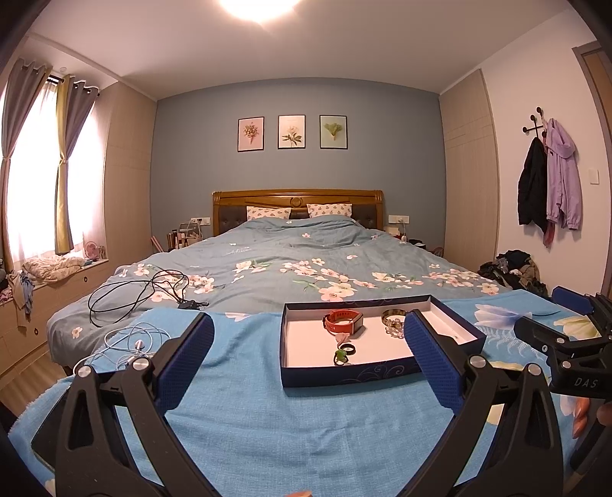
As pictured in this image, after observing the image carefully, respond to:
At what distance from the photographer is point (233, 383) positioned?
242 mm

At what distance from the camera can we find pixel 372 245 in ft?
5.414

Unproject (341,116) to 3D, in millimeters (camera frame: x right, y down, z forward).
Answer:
(361, -1431, 2304)

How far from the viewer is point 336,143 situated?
2359mm

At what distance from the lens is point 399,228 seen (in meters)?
2.528

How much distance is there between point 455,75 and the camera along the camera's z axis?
165.9 centimetres

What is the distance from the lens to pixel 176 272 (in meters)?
0.974

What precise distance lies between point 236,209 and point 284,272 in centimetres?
176.6

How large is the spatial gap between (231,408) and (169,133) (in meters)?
3.086

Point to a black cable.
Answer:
(141, 292)

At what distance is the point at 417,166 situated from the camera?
2.401 meters

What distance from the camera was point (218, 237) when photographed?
1750 millimetres

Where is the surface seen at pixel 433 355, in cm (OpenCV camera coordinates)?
(4.9, 4.3, 7.6)

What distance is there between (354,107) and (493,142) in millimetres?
1540

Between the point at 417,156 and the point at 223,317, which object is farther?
the point at 417,156

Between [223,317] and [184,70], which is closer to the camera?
[223,317]

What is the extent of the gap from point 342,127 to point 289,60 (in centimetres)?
95.0

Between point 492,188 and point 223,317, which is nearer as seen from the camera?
point 223,317
